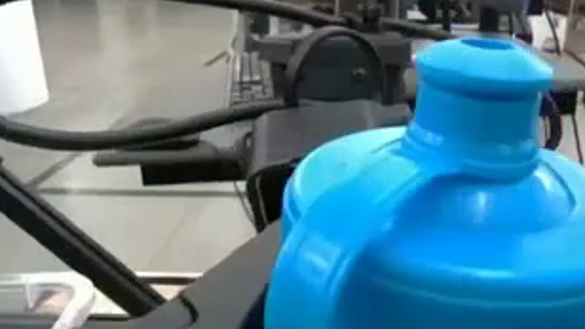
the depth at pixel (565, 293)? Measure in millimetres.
The camera is 63 mm from pixel (565, 293).
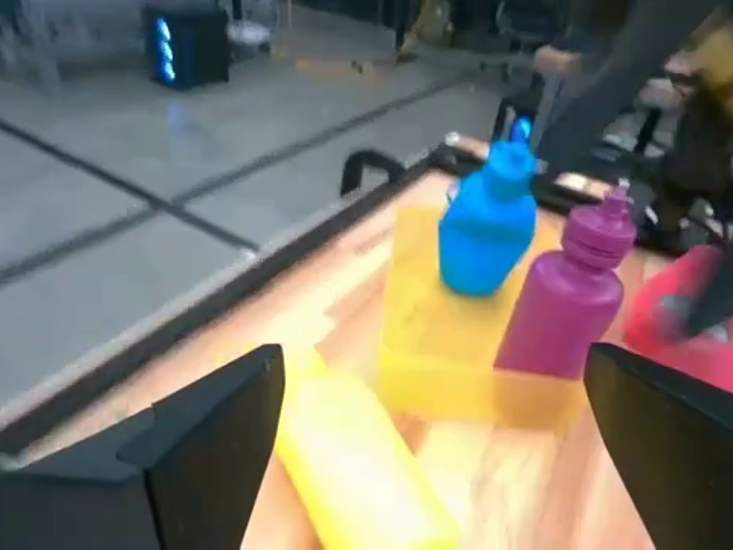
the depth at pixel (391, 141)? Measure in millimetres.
The camera is 3231 mm from pixel (391, 141).
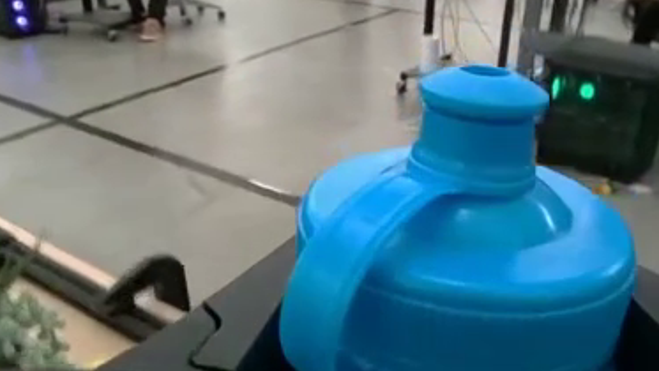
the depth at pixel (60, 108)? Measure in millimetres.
The camera is 3188 mm from pixel (60, 108).
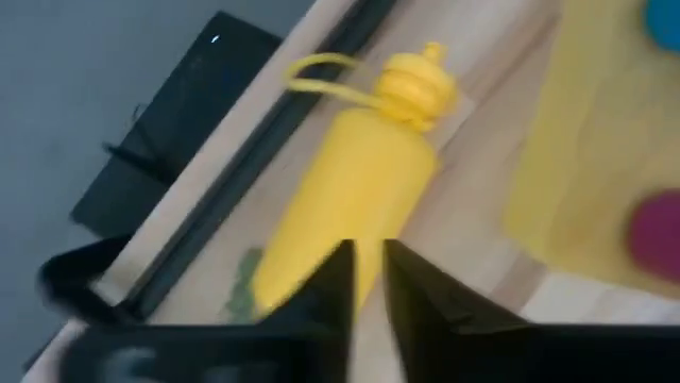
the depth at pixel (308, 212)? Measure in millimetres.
The camera is 198 mm from pixel (308, 212).
